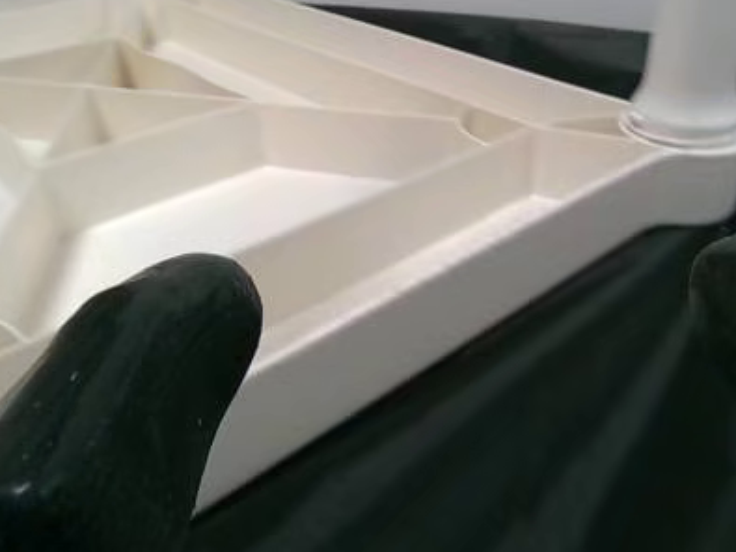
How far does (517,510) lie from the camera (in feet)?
0.699

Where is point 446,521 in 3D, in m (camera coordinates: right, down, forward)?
(0.022, 0.066, 0.211)

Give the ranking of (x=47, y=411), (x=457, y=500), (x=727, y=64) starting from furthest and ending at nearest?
(x=727, y=64) → (x=457, y=500) → (x=47, y=411)

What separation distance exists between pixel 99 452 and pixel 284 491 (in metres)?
0.164

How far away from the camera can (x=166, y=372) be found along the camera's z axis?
0.076m

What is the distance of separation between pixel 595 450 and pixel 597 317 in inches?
2.73

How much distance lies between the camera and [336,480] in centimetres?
22.5

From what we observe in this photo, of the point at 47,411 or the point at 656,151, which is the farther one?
the point at 656,151

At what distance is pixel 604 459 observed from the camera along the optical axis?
0.226m

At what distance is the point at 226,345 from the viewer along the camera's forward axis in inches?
3.54

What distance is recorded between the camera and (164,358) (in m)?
0.076

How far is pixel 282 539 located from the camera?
0.209 meters

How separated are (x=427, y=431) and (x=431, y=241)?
0.322ft

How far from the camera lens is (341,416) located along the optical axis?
0.789 feet

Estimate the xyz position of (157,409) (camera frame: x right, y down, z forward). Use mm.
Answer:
(-20, 12, 74)

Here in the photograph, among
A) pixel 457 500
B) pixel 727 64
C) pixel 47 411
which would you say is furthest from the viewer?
pixel 727 64

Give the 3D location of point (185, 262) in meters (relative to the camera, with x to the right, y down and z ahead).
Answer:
(-0.023, -0.002, 0.098)

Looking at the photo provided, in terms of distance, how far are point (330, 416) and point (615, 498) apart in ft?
0.284

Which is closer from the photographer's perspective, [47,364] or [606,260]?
[47,364]

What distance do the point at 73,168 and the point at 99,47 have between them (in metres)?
0.248

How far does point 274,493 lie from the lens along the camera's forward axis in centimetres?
22.2

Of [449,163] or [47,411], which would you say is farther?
[449,163]
